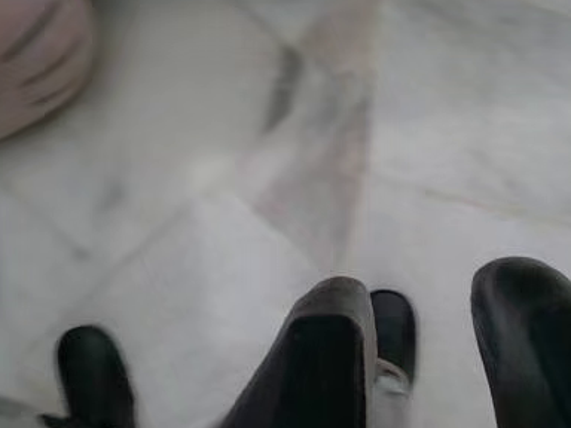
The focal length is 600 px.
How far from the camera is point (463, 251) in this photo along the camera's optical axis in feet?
2.050

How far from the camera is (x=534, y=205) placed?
620 millimetres

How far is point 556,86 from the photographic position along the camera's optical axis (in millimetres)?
631

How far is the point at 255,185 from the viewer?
2.153 feet

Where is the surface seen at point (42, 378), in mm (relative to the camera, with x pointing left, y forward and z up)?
(261, 656, -178)

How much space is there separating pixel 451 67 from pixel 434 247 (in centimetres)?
19.4

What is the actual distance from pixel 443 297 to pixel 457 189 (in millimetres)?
116

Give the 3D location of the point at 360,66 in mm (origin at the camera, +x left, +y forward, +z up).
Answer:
(-82, 658, 159)

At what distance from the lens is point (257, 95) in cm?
66.9

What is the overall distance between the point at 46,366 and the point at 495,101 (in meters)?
0.560

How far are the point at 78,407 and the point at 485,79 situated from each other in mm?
546

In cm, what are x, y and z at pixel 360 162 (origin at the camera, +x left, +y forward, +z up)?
(-8.1, 64.6, 5.4)

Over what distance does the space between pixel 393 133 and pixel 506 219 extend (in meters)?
0.151

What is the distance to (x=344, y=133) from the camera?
0.652m

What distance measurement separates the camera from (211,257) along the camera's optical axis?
654 mm

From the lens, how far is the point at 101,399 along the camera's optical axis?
2.027 feet

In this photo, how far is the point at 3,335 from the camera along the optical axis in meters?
0.662

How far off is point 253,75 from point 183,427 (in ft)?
1.281
